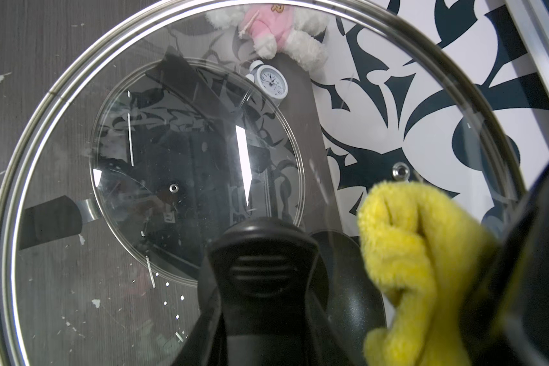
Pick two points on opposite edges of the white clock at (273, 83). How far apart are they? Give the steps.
Real span: about 10.2 cm
Opposite edges: (251, 63), (286, 95)
Span in pixels = sqrt((286 - 251)^2 + (95 - 63)^2) = 47 px
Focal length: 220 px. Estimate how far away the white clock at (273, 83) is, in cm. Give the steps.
Depth = focal length * real span / span in pixels = 220 * 10.2 / 47 = 47.7 cm
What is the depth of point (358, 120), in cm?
57.2
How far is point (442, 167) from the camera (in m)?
0.434
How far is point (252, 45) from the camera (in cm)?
48.4
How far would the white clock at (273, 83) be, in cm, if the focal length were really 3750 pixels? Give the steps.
Depth = focal length * real span / span in pixels = 3750 * 10.2 / 47 = 813.8 cm
